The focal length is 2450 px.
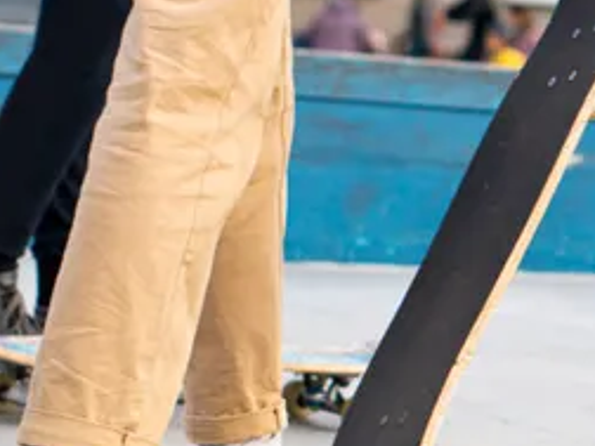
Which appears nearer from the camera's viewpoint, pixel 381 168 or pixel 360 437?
pixel 360 437

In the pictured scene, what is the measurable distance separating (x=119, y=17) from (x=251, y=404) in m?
1.24

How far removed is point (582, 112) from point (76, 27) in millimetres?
1511

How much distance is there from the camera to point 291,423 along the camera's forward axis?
4375mm

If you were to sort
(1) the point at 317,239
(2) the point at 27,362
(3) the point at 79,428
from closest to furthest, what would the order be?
(3) the point at 79,428 → (2) the point at 27,362 → (1) the point at 317,239

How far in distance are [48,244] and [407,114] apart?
373 centimetres

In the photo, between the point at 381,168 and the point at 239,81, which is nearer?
the point at 239,81

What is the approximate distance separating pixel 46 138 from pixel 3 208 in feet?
0.50

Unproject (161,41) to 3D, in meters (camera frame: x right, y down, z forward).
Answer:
(-0.14, -0.19, 2.54)

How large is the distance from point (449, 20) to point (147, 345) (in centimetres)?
1847

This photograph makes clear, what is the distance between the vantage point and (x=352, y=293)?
6758mm

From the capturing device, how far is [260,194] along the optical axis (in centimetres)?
276

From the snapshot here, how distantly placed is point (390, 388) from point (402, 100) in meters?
5.22

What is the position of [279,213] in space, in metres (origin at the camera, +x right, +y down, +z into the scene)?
(-0.02, -0.01, 2.80)

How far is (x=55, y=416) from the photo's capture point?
254cm

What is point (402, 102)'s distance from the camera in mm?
7867

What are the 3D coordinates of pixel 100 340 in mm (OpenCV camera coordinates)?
(-202, 121, 2534)

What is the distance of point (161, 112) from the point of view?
2533 mm

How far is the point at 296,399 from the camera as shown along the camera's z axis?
4.36m

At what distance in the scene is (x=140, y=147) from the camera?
254cm

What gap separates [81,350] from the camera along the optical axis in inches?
99.9

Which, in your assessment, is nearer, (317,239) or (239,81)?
(239,81)

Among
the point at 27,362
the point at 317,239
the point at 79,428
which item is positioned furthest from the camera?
the point at 317,239
